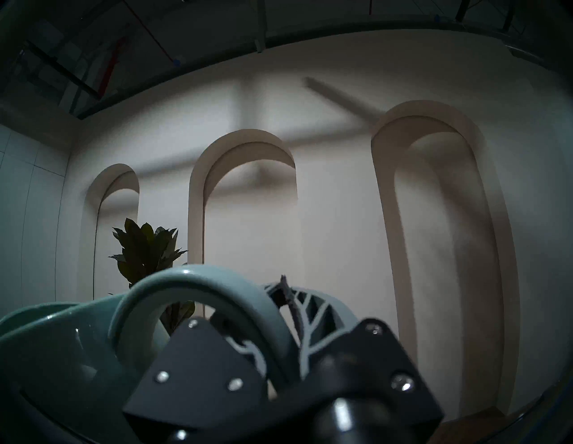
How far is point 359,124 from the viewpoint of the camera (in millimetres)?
1390

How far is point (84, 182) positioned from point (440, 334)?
10.713 feet

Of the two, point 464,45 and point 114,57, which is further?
point 114,57

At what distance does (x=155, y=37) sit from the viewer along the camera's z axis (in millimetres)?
2689

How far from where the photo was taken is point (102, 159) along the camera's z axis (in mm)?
1918

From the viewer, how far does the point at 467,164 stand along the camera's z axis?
136.0cm

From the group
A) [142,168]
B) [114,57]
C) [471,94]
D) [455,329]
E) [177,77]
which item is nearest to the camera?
[455,329]

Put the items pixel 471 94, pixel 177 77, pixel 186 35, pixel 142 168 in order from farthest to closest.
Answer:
1. pixel 186 35
2. pixel 177 77
3. pixel 142 168
4. pixel 471 94

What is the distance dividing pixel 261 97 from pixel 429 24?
1617 mm

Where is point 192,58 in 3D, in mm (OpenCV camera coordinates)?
(-885, -1577, 1880)

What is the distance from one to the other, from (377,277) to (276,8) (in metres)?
3.330

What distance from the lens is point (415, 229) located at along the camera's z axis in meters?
1.362

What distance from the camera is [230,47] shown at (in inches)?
70.38

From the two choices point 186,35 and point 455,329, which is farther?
point 186,35

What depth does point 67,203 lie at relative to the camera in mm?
1914

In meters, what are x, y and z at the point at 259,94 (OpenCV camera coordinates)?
(-0.183, -0.981, 1.629)

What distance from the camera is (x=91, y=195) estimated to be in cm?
191.2

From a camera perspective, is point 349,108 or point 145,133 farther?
point 145,133

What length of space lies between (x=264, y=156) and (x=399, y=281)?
1319 millimetres

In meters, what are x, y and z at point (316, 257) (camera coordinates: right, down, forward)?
(0.196, 0.214, 1.280)

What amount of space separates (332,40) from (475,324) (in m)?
2.342

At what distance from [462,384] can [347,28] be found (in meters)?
2.829

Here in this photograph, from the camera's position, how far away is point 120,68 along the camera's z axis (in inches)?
107.14
